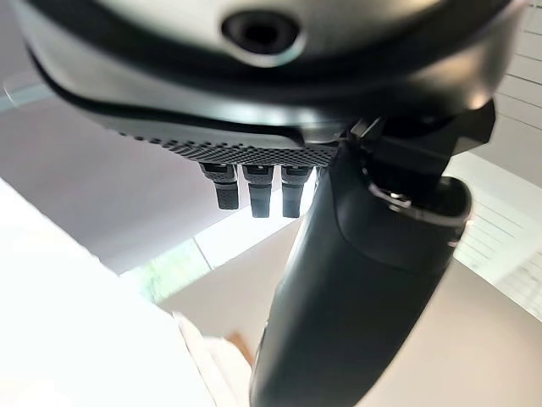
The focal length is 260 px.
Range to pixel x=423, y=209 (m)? 0.065 meters
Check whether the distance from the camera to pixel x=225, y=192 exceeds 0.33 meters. no
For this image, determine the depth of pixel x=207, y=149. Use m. 0.079 meters
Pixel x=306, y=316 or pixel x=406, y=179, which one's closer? pixel x=406, y=179
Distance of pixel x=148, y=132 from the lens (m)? 0.066 meters
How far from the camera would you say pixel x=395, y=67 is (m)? 0.053 meters
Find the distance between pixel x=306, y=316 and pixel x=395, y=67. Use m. 0.127 meters
